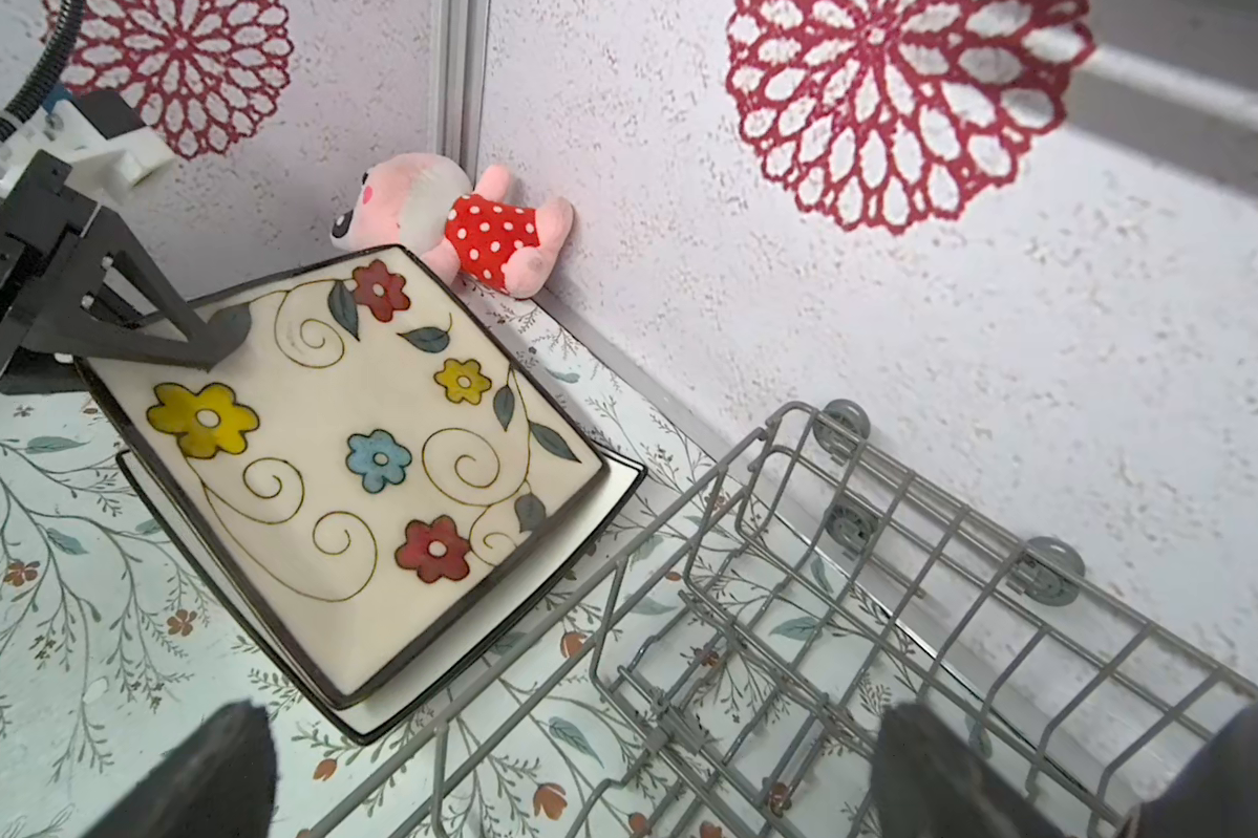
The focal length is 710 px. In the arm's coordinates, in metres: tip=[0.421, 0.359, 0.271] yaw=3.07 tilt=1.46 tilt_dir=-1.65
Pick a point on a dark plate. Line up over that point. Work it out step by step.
Dark plate: at (1221, 809)
Going straight down, the gripper lands: below the image
Offset right in the image ≈ 0.155 m
Offset up in the image ≈ 0.026 m
Image right, in the arm's axes = (cos(yaw), sin(yaw)) = (cos(3.07), sin(3.07)) = (-0.997, 0.072)
Image up, in the arm's axes = (-sin(yaw), cos(yaw)) = (-0.072, -0.997)
Move = offset right · image right + offset up · image up = 0.155 · (-0.997, 0.072) + 0.026 · (-0.072, -0.997) = (-0.156, -0.015) m
New position = tip + move = (0.421, 0.359) + (-0.156, -0.015) = (0.265, 0.344) m
Distance to move = √((-0.156)² + (-0.015)²) = 0.157 m
Lined up before moving (within 0.02 m)? 0.157 ≥ 0.02, so no
